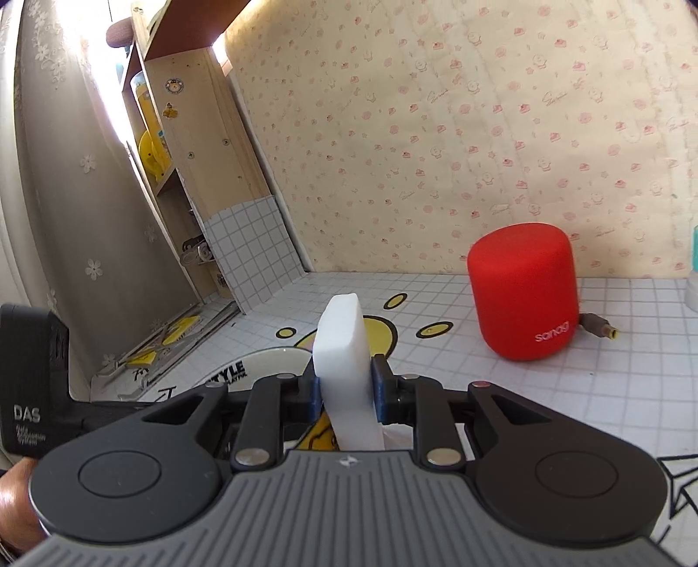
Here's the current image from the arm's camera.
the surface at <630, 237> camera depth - 21 cm.
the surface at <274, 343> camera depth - 37 cm.
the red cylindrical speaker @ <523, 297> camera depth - 18 cm.
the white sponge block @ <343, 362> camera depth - 11 cm.
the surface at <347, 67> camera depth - 30 cm.
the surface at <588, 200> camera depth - 22 cm.
